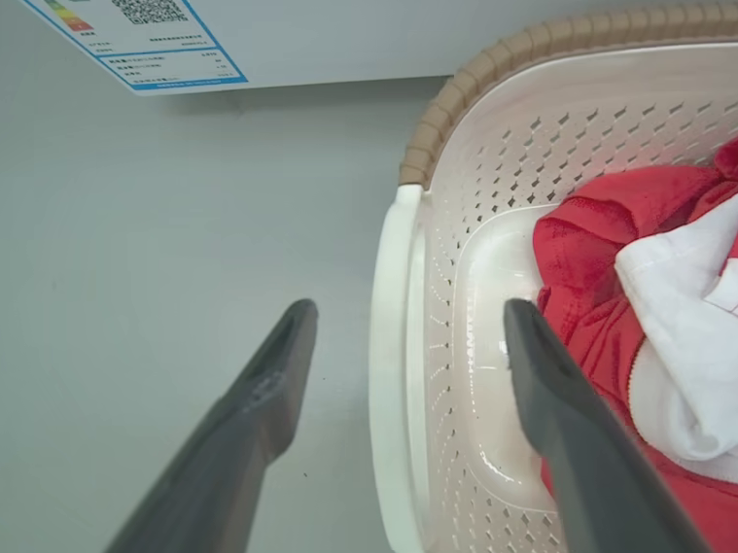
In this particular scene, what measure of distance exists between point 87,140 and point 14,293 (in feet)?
0.342

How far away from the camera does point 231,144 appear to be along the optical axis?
0.305 meters

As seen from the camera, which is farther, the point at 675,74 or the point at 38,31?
the point at 38,31

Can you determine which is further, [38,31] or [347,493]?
[38,31]

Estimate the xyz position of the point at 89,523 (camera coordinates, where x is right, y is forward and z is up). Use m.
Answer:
(-0.161, 0.276, -0.143)

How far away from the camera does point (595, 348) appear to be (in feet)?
0.622

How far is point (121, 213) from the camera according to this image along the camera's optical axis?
30.4 centimetres

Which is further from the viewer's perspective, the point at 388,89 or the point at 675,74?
the point at 388,89

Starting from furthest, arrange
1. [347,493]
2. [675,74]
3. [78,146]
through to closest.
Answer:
1. [78,146]
2. [347,493]
3. [675,74]

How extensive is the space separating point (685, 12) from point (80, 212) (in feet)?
1.064

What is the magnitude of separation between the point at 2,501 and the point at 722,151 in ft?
1.377

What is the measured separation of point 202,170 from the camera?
304 mm

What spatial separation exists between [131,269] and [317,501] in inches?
7.00

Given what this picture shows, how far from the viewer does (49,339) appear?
0.969ft

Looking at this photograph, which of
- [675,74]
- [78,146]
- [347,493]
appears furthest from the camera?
[78,146]

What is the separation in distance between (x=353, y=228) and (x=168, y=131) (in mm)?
134

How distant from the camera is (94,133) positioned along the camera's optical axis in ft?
1.020

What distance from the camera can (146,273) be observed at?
0.979ft

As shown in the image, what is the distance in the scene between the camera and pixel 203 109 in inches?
12.18

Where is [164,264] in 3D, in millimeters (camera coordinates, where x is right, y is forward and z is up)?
(-122, 298, 7)

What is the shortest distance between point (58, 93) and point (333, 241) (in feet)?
0.662

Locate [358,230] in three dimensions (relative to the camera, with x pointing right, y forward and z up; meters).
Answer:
(-0.005, 0.280, 0.027)

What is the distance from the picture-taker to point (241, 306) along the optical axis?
11.43 inches
